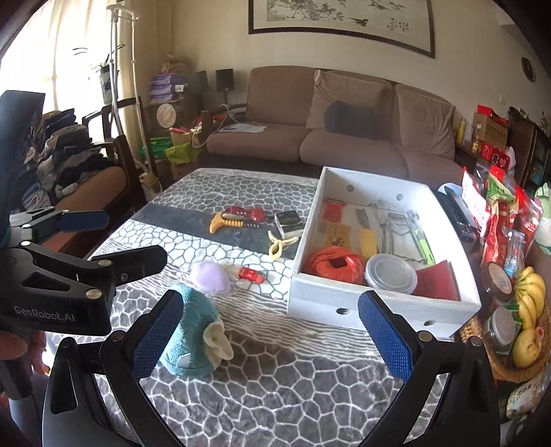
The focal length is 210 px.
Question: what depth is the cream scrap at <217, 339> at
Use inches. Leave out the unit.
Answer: 10.5

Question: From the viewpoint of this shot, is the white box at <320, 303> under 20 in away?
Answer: Yes.

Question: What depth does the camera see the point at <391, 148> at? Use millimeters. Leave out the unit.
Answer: 1121

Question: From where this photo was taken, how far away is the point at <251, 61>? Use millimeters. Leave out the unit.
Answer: 1458

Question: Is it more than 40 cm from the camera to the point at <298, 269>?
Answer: No.

